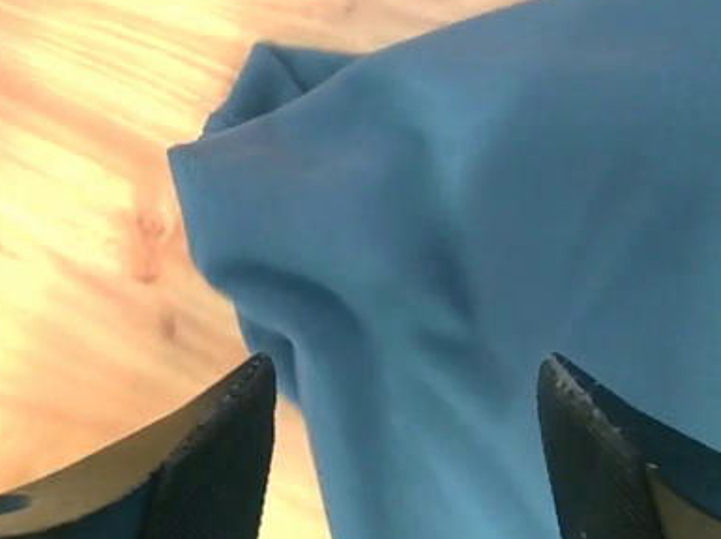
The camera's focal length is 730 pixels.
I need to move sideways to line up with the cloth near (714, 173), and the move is 7.6 cm right.
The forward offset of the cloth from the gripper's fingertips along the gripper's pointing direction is 5.4 cm.
